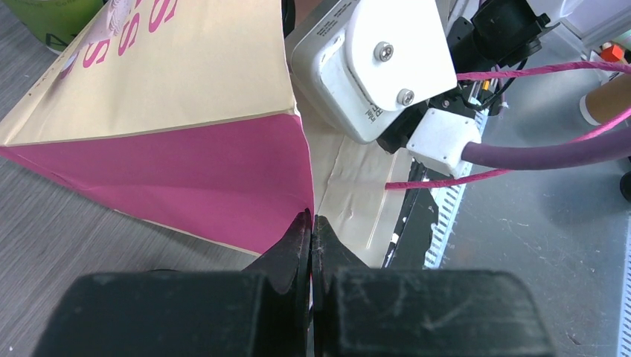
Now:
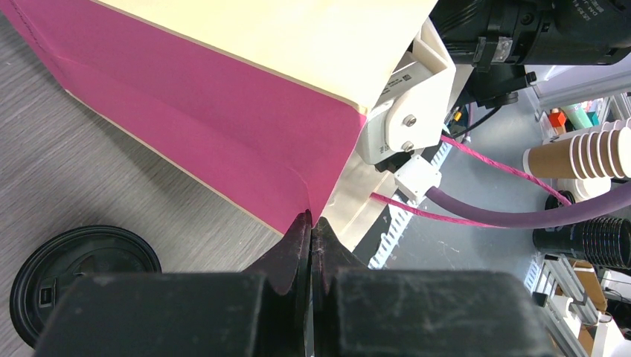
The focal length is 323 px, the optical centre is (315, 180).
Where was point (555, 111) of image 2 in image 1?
[607, 46]
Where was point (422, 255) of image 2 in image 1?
[484, 238]
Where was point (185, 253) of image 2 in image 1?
hidden
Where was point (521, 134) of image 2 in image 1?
[569, 82]
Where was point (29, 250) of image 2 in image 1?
hidden
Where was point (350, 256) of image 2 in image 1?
on the gripper
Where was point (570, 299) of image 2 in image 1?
out of view
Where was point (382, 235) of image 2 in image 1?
[432, 226]
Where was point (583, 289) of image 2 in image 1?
out of view
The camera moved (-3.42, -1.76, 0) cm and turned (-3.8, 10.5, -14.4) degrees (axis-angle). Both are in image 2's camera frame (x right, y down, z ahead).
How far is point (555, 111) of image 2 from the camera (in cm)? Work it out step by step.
Match in image 1: (607, 46)
Lens distortion: small
Corrected for the turn = (607, 46) rotated by (3.8, -10.5, 14.4) degrees = (541, 103)
Disparity in x = 541 − 555 = -14 px
Pixels from centre = 541 − 315 = 226 px
Depth = (focal length × move right − pixels from centre × move ahead) / disparity = (323 × (-3.42) − 226 × 0) / (-14) = (-1104.66 − 0) / (-14) = -1104.66 / (-14) = 78.9 cm
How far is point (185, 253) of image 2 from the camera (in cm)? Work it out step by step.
Match in image 1: hidden, so can't triangulate
Depth by eye ≈ 31.4 cm
